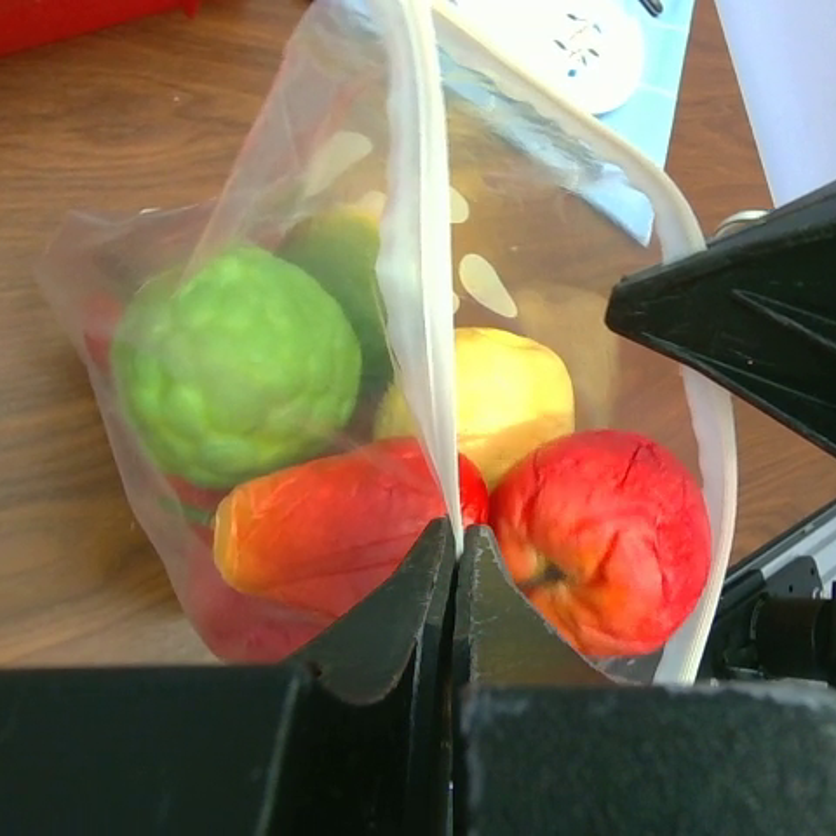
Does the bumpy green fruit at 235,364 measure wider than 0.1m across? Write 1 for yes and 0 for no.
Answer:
0
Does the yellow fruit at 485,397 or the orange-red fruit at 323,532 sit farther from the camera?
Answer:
the yellow fruit
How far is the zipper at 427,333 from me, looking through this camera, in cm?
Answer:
12cm
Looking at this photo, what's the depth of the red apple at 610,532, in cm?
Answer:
18cm
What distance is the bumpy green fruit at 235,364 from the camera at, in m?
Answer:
0.20m
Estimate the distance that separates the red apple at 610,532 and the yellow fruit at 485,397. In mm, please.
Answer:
63mm
